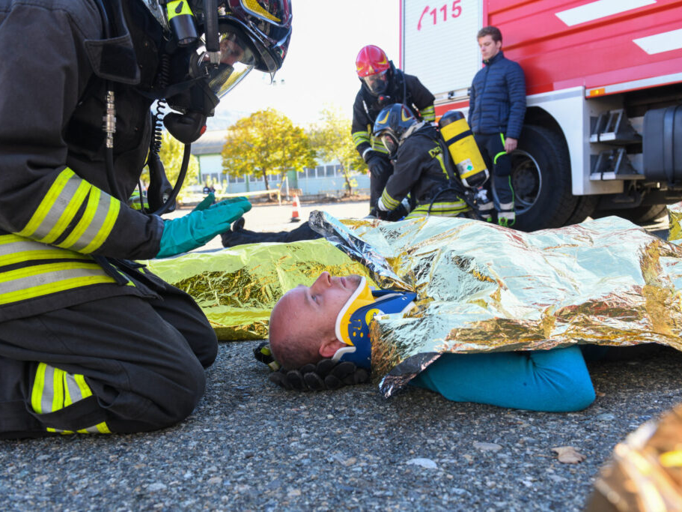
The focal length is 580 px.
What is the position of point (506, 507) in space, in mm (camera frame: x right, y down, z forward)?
(336, 510, 1173)

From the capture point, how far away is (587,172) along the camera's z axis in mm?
4703

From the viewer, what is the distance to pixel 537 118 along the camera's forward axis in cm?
530

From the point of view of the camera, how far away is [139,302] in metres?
1.86

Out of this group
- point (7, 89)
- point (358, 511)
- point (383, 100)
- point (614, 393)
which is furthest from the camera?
point (383, 100)

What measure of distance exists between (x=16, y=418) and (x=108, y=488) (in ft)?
1.53

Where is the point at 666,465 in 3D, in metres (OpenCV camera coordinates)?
(0.27, 0.17, 0.47)

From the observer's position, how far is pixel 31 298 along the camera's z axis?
164 centimetres

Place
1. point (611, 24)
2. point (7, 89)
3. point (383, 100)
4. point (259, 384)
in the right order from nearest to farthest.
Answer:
point (7, 89) < point (259, 384) < point (611, 24) < point (383, 100)

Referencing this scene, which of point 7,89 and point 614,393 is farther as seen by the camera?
point 614,393

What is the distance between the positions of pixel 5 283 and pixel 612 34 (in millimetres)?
4448

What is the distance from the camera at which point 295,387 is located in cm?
201

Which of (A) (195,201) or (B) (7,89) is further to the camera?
(A) (195,201)

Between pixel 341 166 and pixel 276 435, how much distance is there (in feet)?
110

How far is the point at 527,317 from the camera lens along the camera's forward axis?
168 cm

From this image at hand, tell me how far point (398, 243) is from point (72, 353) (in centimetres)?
130

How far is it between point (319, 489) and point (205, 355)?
3.85ft

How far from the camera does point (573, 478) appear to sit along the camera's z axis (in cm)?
126

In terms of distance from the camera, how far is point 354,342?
202 cm

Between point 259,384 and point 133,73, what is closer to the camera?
point 133,73

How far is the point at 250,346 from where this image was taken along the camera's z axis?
9.18 feet

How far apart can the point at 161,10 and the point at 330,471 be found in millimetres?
1437

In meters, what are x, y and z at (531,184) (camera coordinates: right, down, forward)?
(1.74, -0.66, 5.28)
